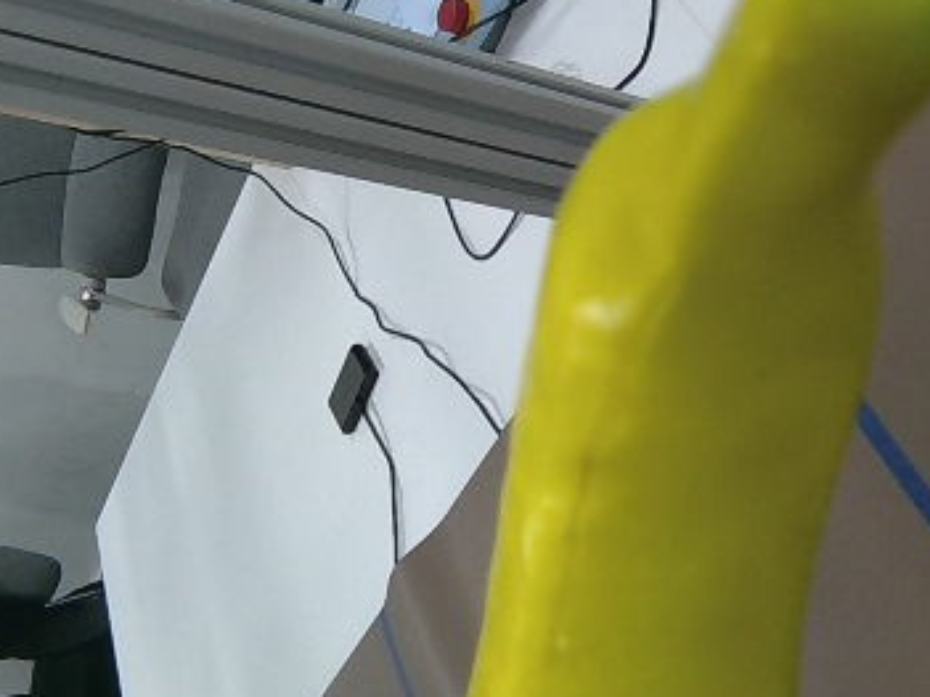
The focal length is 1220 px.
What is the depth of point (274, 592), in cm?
125.2
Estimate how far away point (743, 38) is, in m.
0.110
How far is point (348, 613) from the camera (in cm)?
111.4
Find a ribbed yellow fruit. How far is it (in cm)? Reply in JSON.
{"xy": [711, 284], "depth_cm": 11.6}
